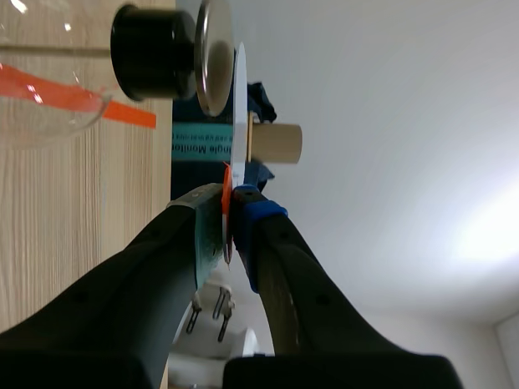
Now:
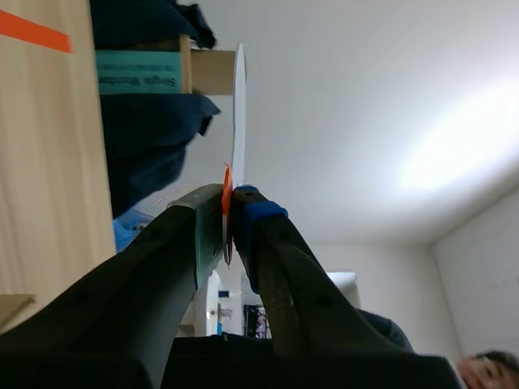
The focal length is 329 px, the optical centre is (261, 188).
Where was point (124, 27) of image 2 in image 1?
[199, 105]
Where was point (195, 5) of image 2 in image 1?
[260, 84]
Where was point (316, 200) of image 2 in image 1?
[363, 265]
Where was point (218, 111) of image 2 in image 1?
[272, 176]
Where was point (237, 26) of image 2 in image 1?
[293, 97]
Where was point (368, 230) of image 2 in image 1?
[421, 302]
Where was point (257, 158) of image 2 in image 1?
[305, 218]
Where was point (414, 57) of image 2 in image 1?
[468, 128]
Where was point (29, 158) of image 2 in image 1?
[114, 218]
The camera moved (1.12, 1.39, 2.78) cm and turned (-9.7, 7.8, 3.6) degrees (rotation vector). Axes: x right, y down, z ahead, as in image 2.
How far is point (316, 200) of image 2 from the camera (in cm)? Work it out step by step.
In image 1: (363, 265)
Lens distortion: small
Corrected for the turn = (363, 265) rotated by (9.7, -7.8, -3.6) degrees = (316, 202)
Disparity in y = 202 - 200 = 2 px, too small to triangulate
Depth by eye: about 195.8 cm
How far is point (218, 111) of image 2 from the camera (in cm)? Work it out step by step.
In image 1: (272, 176)
Lens distortion: small
Corrected for the turn = (272, 176) rotated by (9.7, -7.8, -3.6) degrees = (224, 120)
Disparity in y = 120 - 111 = 9 px, too small to triangulate
Depth by eye: about 70.3 cm
